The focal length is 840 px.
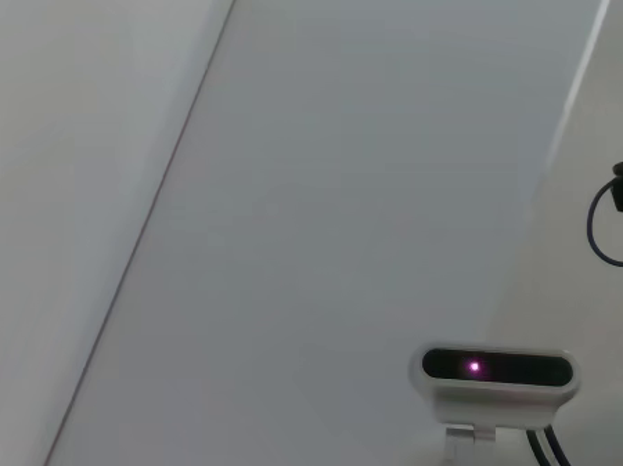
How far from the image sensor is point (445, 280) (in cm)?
84.6

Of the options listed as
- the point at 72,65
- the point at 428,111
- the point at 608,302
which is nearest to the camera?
the point at 72,65

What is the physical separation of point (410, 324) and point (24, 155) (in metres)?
0.40

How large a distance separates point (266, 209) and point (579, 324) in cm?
122.0

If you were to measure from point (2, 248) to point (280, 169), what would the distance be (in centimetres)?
31.1

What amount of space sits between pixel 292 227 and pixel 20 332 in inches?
11.27

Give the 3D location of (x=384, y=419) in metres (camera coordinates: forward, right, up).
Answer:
(0.828, 0.072, -0.186)

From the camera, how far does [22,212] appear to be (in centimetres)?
69.8

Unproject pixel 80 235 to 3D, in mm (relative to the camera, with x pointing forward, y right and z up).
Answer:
(795, -215, -3)

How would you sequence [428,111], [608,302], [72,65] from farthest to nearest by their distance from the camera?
1. [608,302]
2. [428,111]
3. [72,65]

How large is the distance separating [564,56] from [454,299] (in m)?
0.28

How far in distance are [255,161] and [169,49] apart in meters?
0.14

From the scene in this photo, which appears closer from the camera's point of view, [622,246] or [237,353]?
[237,353]

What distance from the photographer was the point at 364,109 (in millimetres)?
898

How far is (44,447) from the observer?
0.86 meters

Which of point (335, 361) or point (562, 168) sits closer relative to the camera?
point (335, 361)

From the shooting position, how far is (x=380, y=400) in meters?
0.83

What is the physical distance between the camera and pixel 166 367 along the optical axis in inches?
34.32

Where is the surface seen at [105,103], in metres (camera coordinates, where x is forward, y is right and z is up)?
(0.767, -0.183, 0.116)

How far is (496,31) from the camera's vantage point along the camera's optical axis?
895 mm

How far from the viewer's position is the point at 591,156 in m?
1.95

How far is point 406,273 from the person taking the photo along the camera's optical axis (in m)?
0.85
